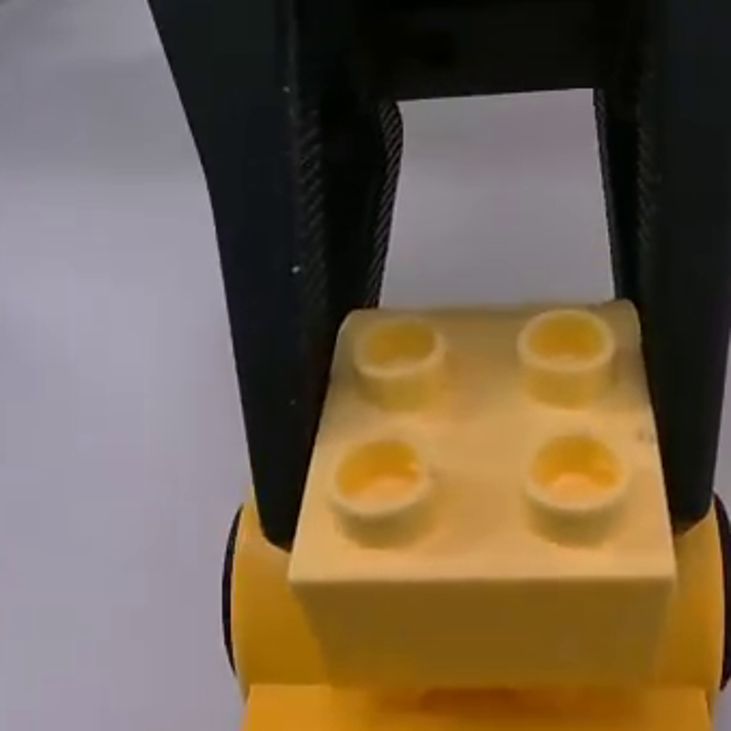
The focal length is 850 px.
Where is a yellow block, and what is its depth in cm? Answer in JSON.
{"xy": [481, 544], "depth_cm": 7.3}
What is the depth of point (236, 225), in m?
0.077
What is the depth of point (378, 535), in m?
0.073
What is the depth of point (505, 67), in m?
0.126
